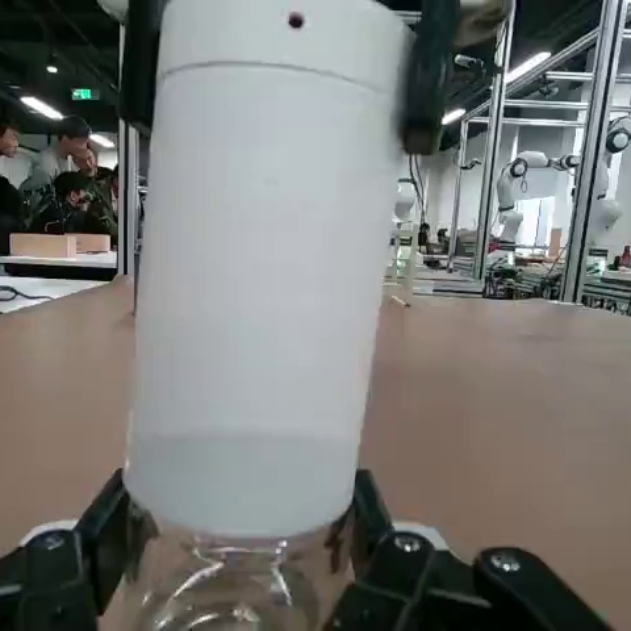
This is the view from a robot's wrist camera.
- Tell me the horizontal and vertical moves to align the end effector with the white lid @ (259,263). [millimetres] Just the number. Positive means left and down.
= [-6, -69]
